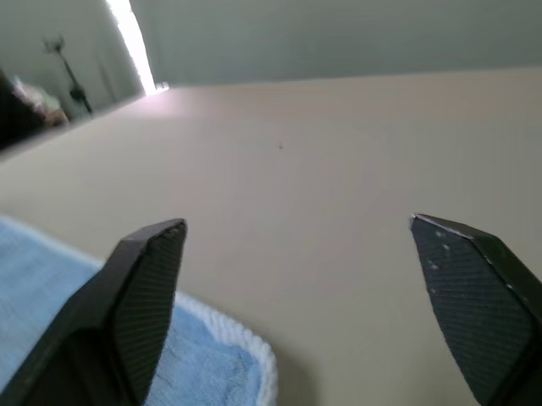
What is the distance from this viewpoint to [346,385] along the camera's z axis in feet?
0.462

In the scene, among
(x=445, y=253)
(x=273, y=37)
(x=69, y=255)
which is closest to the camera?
(x=445, y=253)

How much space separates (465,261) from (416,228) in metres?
0.023

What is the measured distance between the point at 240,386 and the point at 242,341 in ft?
0.064

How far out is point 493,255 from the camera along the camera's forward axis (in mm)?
68

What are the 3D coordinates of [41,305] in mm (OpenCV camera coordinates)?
(-155, 71, 227)

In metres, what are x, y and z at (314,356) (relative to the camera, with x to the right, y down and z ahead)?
(0.023, 0.073, 0.157)

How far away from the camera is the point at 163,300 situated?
0.271 ft

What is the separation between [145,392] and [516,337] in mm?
75

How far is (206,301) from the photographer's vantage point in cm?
20.0

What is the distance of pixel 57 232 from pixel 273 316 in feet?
0.800

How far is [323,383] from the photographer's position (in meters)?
0.144

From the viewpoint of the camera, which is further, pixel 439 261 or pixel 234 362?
pixel 234 362

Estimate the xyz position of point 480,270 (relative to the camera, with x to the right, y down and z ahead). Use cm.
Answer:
(4.5, 1.4, 6.9)

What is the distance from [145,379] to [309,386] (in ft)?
0.314

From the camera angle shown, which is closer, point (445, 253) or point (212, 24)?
point (445, 253)

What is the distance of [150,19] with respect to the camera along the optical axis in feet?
2.901

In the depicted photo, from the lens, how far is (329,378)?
5.73 inches

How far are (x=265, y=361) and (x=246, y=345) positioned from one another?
0.041ft

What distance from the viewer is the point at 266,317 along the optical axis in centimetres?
18.1

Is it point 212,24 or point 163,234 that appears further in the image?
point 212,24

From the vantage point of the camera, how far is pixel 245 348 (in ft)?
0.501

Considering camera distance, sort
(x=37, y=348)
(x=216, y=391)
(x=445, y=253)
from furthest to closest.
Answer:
(x=216, y=391) > (x=445, y=253) > (x=37, y=348)
